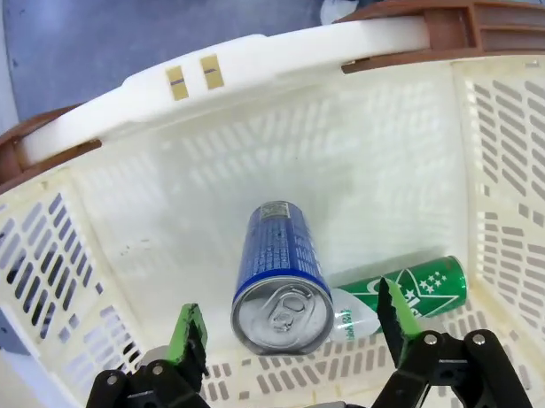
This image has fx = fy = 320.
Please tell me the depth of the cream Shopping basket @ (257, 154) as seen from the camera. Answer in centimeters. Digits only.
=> 25.7
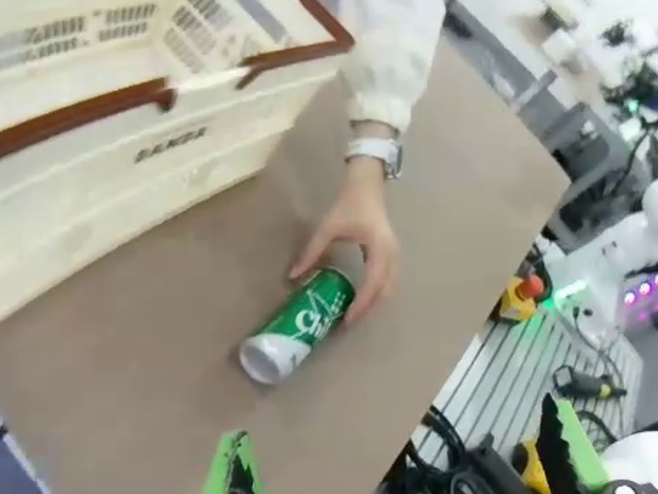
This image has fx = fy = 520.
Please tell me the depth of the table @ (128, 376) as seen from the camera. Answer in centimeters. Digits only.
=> 40.5
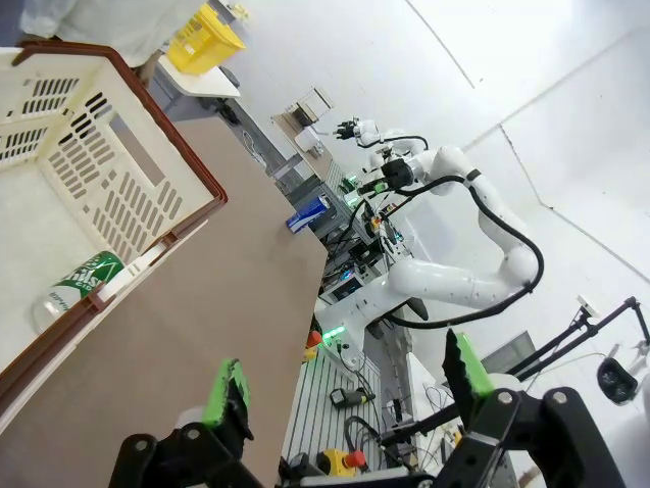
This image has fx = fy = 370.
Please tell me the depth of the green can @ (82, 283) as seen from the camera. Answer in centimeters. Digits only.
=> 33.7
